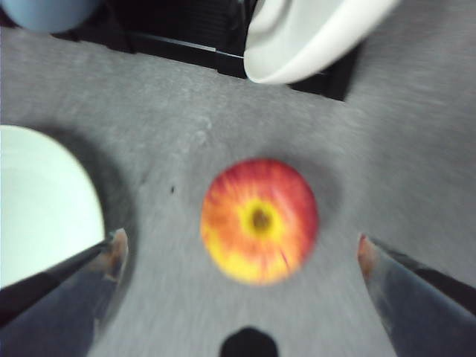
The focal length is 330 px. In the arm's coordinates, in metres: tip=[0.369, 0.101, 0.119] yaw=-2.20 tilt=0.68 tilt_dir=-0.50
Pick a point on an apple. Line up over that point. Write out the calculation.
Apple: pixel (259, 221)
Going straight down, the gripper lands at: (251, 251)
Gap right in the picture ≈ 0.005 m
Gap up in the picture ≈ 0.016 m
Picture right, in the arm's axes = (cos(yaw), sin(yaw)) = (cos(-2.20), sin(-2.20)) = (-0.589, -0.808)
Picture up, in the arm's axes = (-sin(yaw), cos(yaw)) = (0.808, -0.589)
Move = gap right × picture right + gap up × picture up = 0.005 × (-0.589, -0.808) + 0.016 × (0.808, -0.589) = (0.010, -0.013) m
Target = tip + move = (0.369, 0.101) + (0.010, -0.013) = (0.379, 0.088) m
Distance to move = √(0.010² + (-0.013)²) = 0.016 m
Lined up to begin with (within 0.02 m)? 0.016 < 0.02, so yes
